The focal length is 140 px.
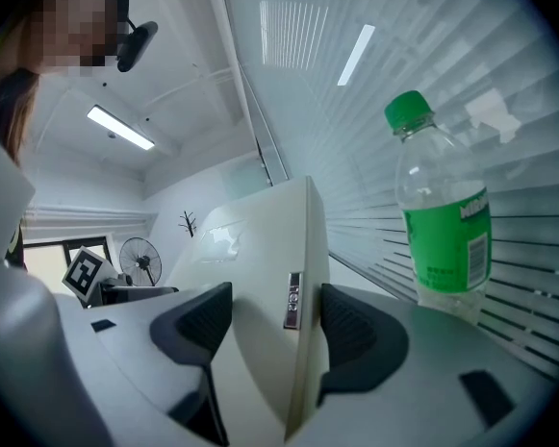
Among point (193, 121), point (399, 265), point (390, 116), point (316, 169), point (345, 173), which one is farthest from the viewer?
point (193, 121)

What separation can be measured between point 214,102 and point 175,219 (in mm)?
2353

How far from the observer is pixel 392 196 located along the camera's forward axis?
0.616ft

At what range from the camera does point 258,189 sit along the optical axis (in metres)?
2.580

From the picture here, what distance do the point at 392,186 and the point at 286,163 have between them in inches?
25.03

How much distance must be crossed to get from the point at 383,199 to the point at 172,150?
142.68 inches

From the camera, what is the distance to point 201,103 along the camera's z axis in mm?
1931

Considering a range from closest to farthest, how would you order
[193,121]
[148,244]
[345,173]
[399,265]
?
[399,265]
[345,173]
[148,244]
[193,121]

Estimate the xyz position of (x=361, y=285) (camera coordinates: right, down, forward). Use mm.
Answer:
(164, 126, 262)

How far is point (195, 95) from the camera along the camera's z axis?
1709 mm

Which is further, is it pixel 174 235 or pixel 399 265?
pixel 174 235

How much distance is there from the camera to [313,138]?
36.4cm

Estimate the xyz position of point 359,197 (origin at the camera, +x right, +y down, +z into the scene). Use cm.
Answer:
(16.5, -5.2, 27.4)

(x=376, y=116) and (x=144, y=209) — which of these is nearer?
(x=376, y=116)

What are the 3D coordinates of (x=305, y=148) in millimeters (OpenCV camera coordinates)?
(87, -249, 443)

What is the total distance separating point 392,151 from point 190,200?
314.5cm

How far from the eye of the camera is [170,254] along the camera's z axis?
102.67 inches

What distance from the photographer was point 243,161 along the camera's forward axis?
2.604m

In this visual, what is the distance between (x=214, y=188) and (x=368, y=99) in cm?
285.6

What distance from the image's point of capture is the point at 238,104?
2.328 metres

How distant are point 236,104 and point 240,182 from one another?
1.638 meters

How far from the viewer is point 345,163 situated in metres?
0.276
